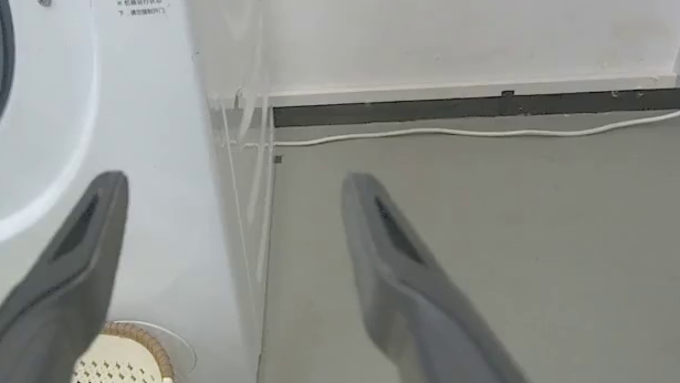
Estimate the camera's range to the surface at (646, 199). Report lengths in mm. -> ~852 millimeters
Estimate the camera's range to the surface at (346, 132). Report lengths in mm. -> ~976 millimeters
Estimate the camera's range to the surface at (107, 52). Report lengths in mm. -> ~320 millimeters
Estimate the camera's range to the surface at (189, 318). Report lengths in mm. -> ~494 millimeters
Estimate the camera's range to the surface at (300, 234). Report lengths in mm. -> ~796 millimeters
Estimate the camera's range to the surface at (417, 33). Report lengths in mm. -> ~889 millimeters
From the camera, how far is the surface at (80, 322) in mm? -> ~78 millimeters
